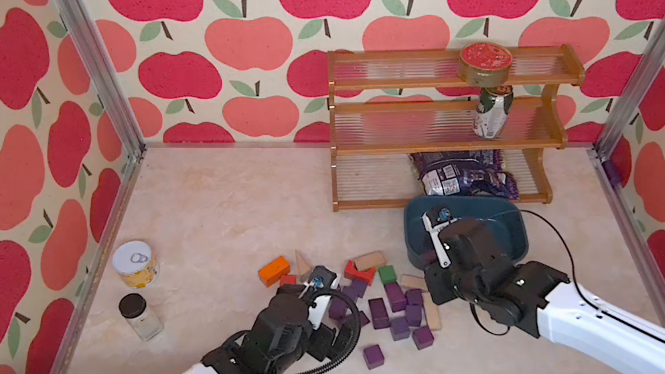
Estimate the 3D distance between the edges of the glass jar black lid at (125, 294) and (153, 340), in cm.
10.4
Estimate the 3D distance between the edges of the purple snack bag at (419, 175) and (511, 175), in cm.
20.2
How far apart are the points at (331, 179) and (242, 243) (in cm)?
24.5
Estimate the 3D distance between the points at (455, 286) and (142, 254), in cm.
61.1
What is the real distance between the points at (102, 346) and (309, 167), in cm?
57.9
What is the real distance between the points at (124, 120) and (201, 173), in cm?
22.8
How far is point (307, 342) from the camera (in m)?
0.73
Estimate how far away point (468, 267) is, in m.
0.65
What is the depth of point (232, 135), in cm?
125.8
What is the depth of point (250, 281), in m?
0.99
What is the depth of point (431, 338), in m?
0.89
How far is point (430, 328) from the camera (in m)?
0.92
